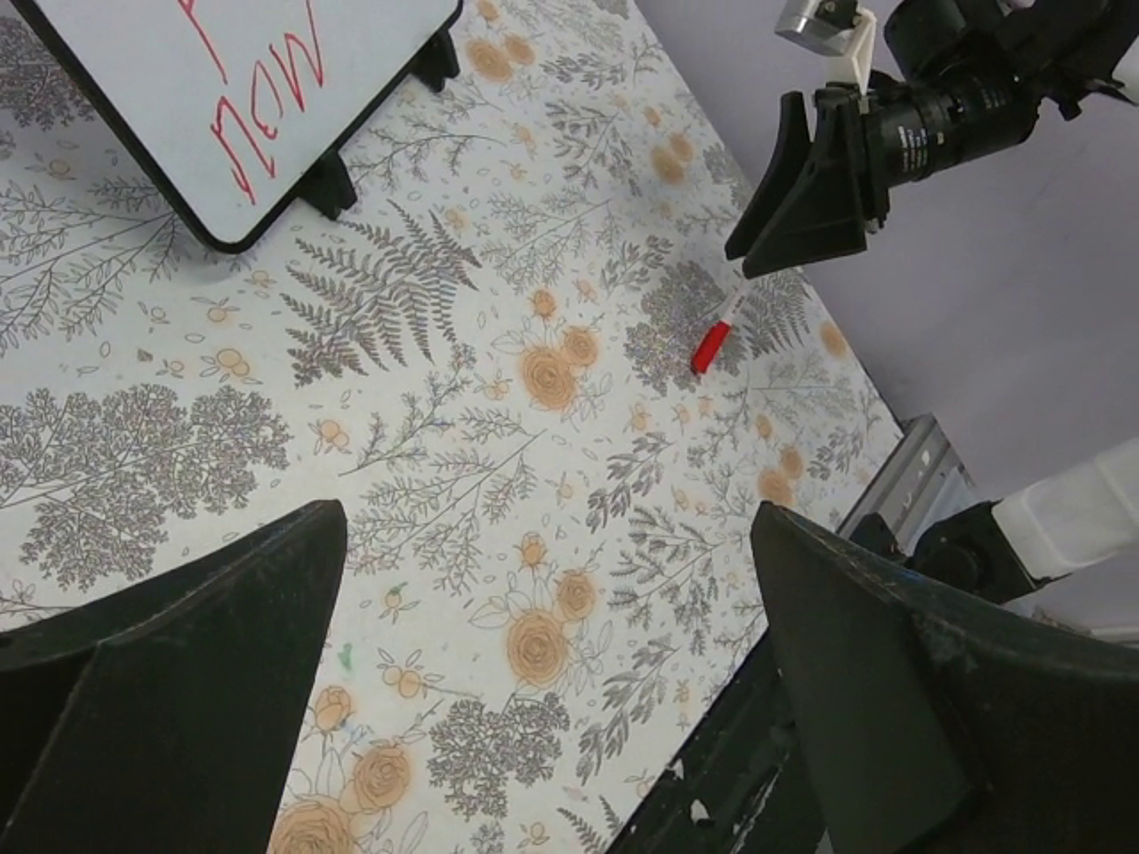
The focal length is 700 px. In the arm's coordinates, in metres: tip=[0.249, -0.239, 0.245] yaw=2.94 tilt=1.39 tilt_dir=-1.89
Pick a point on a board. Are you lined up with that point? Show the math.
Board: pixel (226, 96)
Going straight down, the gripper lands at: (269, 657)
Error right in the image: about -0.085 m
Error up in the image: about 0.241 m
Image right, in the arm's axes = (cos(yaw), sin(yaw)) = (cos(2.94), sin(2.94)) = (-0.980, 0.200)
Image up, in the arm's axes = (-sin(yaw), cos(yaw)) = (-0.200, -0.980)
Move = error right * image right + error up * image up = -0.085 * (-0.980, 0.200) + 0.241 * (-0.200, -0.980) = (0.035, -0.253) m
Goal = tip + move = (0.249, -0.239) + (0.035, -0.253) = (0.284, -0.492) m
Distance to move = sqrt(0.035^2 + (-0.253)^2) = 0.255 m
Lined up (within 0.02 m)? 0.255 >= 0.02, so no
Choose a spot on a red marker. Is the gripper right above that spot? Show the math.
Red marker: pixel (705, 354)
Going straight down, the gripper lands at: (269, 657)
Error right in the image: about 0.278 m
Error up in the image: about 0.256 m
Image right, in the arm's axes = (cos(yaw), sin(yaw)) = (cos(2.94), sin(2.94)) = (-0.980, 0.200)
Image up, in the arm's axes = (-sin(yaw), cos(yaw)) = (-0.200, -0.980)
Move = error right * image right + error up * image up = 0.278 * (-0.980, 0.200) + 0.256 * (-0.200, -0.980) = (-0.324, -0.195) m
Goal = tip + move = (0.249, -0.239) + (-0.324, -0.195) = (-0.075, -0.434) m
Distance to move = sqrt((-0.324)^2 + (-0.195)^2) = 0.378 m
Lined up (within 0.02 m)? 0.378 >= 0.02, so no
